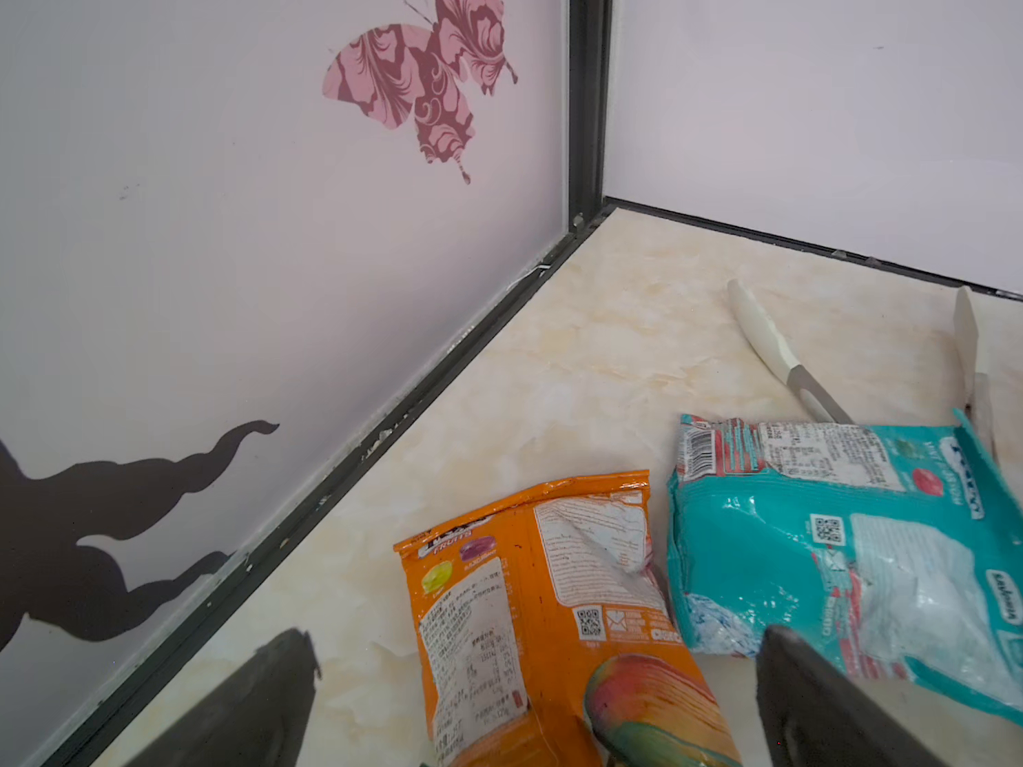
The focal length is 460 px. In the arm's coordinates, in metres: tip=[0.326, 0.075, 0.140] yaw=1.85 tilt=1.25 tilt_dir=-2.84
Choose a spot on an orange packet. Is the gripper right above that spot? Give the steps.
Orange packet: at (541, 608)
Spot straight below the gripper: (541, 747)
Error right in the image: about 0.001 m
Error up in the image: about 0.040 m
Image right, in the arm's axes = (cos(yaw), sin(yaw)) = (cos(1.85), sin(1.85)) = (-0.276, 0.961)
Image up, in the arm's axes = (-sin(yaw), cos(yaw)) = (-0.961, -0.276)
Move = error right * image right + error up * image up = 0.001 * (-0.276, 0.961) + 0.040 * (-0.961, -0.276) = (-0.039, -0.010) m
New position = tip + move = (0.326, 0.075) + (-0.039, -0.010) = (0.287, 0.065) m
Distance to move = sqrt((-0.039)^2 + (-0.010)^2) = 0.040 m
Lined up (within 0.02 m)? 0.040 >= 0.02, so no
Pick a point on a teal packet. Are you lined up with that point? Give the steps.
Teal packet: at (864, 558)
Spot straight below the gripper: (541, 747)
Error right in the image: about 0.135 m
Error up in the image: about 0.059 m
Image right, in the arm's axes = (cos(yaw), sin(yaw)) = (cos(1.85), sin(1.85)) = (-0.276, 0.961)
Image up, in the arm's axes = (-sin(yaw), cos(yaw)) = (-0.961, -0.276)
Move = error right * image right + error up * image up = 0.135 * (-0.276, 0.961) + 0.059 * (-0.961, -0.276) = (-0.094, 0.113) m
New position = tip + move = (0.326, 0.075) + (-0.094, 0.113) = (0.232, 0.188) m
Distance to move = sqrt((-0.094)^2 + 0.113^2) = 0.147 m
Lined up (within 0.02 m)? 0.147 >= 0.02, so no
